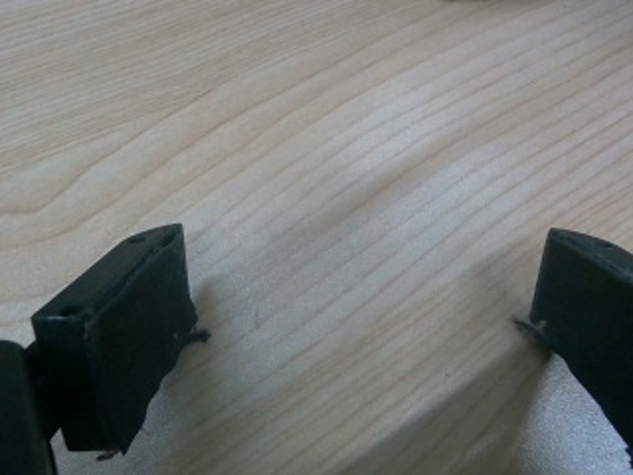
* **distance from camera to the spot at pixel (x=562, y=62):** 139mm
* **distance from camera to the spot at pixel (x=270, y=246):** 110mm
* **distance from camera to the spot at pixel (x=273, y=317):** 102mm
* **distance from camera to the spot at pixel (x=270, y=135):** 126mm
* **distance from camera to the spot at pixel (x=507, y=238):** 110mm
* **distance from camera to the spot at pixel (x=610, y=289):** 70mm
